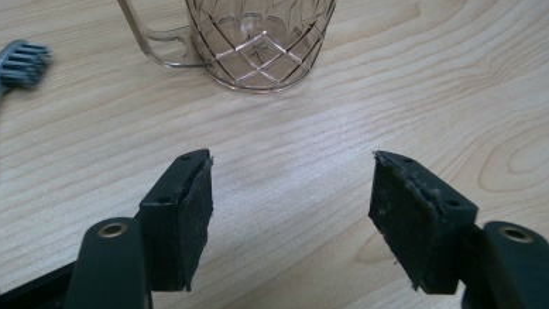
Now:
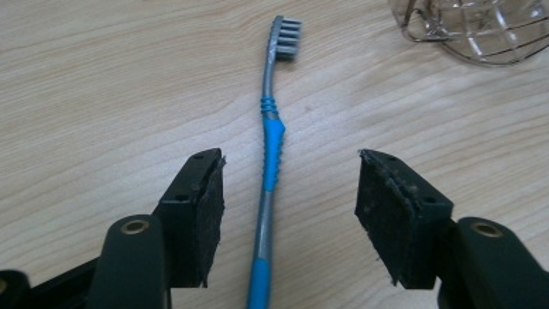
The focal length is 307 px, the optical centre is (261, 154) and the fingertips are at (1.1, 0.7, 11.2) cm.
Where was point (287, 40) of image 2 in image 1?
[17, 64]
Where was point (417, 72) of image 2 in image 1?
[178, 99]
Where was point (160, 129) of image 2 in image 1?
out of view
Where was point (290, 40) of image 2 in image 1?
[21, 64]
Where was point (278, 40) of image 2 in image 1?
[5, 63]
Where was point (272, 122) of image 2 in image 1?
out of view
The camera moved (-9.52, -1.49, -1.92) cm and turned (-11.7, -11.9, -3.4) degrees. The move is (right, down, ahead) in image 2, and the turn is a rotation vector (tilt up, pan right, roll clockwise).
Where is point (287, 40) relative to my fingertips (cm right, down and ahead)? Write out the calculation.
In image 1: (17, 64)
Lens distortion: small
Corrected for the turn = (17, 64) rotated by (11.7, 11.9, 3.4) degrees = (100, -5)
Shift in x = 100 − 287 = -187 px
Pixels from centre = 100 − 261 = -161 px
Depth = (focal length × move right − pixels from centre × move ahead) / shift = (307 × (-9.52) − (-161) × (-1.92)) / (-187) = (-2922.64 − 309.12) / (-187) = -3231.76 / (-187) = 17.3 cm
Right of the camera = (x − centre x) × depth / focal length = (287 − 261) × 17.3 / 307 = 1.5 cm
Down from the camera = (y − centre y) × depth / focal length = (40 − 154) × 17.3 / 307 = -6.4 cm
Offset = (right, down, depth) − fingertips = (1.5, -6.4, 17.3) − (1.1, 0.7, 11.2) = (0.4, -7.1, 6.1) cm
Between the fingers? no
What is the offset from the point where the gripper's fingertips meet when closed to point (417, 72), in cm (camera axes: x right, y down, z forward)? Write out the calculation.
In image 1: (178, 99)
Lens distortion: small
Corrected for the turn = (178, 99) rotated by (11.7, 11.9, 3.4) degrees = (246, 31)
Shift in x = 246 − 417 = -171 px
Pixels from centre = 246 − 261 = -15 px
Depth = (focal length × move right − pixels from centre × move ahead) / shift = (307 × (-9.52) − (-15) × (-1.92)) / (-171) = (-2922.64 − 28.8) / (-171) = -2951.44 / (-171) = 17.3 cm
Right of the camera = (x − centre x) × depth / focal length = (417 − 261) × 17.3 / 307 = 8.8 cm
Down from the camera = (y − centre y) × depth / focal length = (72 − 154) × 17.3 / 307 = -4.6 cm
Offset = (right, down, depth) − fingertips = (8.8, -4.6, 17.3) − (1.1, 0.7, 11.2) = (7.7, -5.3, 6.1) cm
Between the fingers? no
